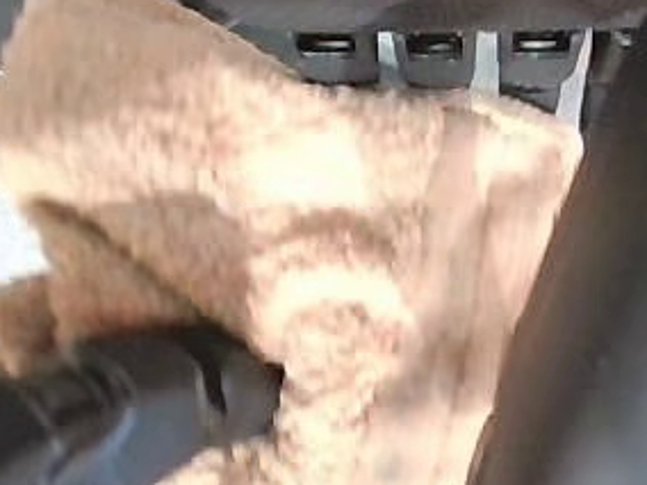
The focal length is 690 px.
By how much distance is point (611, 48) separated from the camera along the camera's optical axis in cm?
10.9

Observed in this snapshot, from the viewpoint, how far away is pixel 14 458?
127mm

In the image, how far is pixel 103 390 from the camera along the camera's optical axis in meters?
0.14

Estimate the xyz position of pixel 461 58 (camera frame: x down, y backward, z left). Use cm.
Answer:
(-3.2, -11.7, -2.3)

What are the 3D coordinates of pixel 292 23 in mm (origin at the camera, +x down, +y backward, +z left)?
(-29, -92, 4)

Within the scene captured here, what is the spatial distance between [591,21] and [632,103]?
0.03 metres

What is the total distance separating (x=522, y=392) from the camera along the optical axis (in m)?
0.07

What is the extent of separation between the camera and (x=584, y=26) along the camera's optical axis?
8.4 centimetres

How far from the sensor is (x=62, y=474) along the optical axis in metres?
0.13

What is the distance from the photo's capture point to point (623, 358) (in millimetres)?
59

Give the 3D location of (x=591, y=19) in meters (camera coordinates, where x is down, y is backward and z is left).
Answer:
(-0.028, -0.080, -0.033)

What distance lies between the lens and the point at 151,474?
14.0cm

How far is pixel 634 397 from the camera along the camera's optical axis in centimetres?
6.0
